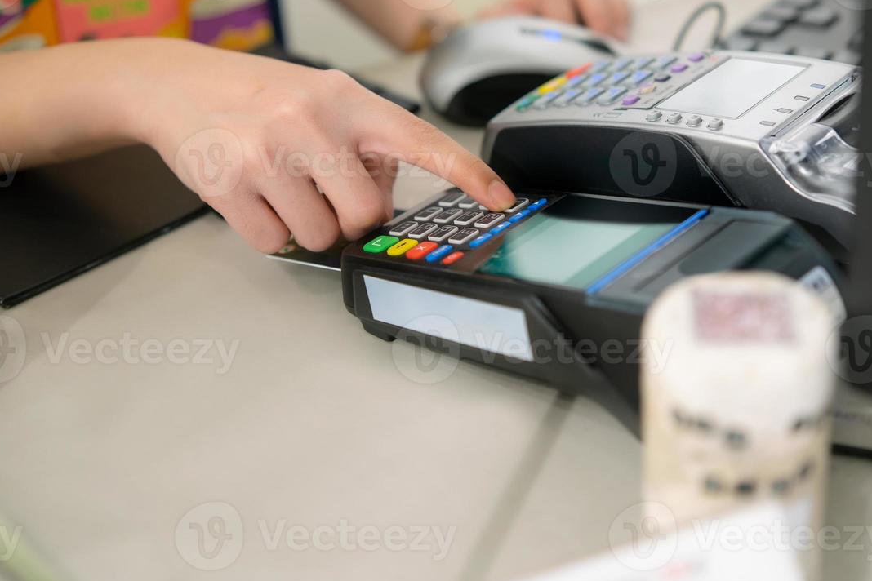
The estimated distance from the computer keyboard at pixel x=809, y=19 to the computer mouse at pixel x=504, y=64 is 5.7 inches.
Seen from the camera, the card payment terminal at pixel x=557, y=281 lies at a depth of 18.7 inches.
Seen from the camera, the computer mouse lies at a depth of 26.4 inches.
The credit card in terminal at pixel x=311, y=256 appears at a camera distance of 22.4 inches.
